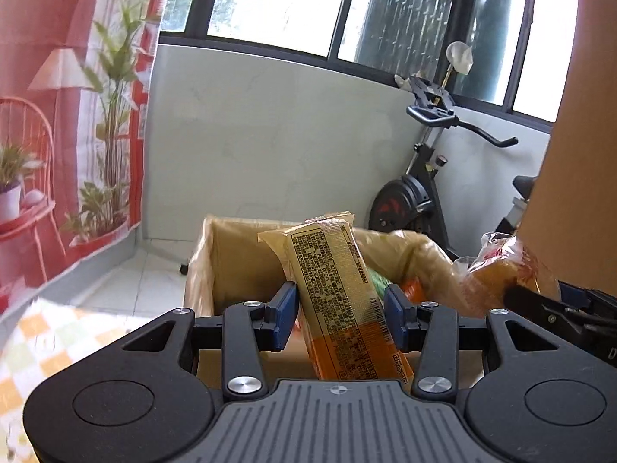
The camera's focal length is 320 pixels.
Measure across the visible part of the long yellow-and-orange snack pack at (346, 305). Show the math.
Actual size ≈ 3.6 cm
Opposite edges: (300, 323), (376, 294)
Apparent size = √((376 − 300)² + (323 − 294)²) = 81 px
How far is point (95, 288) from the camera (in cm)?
99.2
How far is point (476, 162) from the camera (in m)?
1.44
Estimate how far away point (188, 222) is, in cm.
150.0
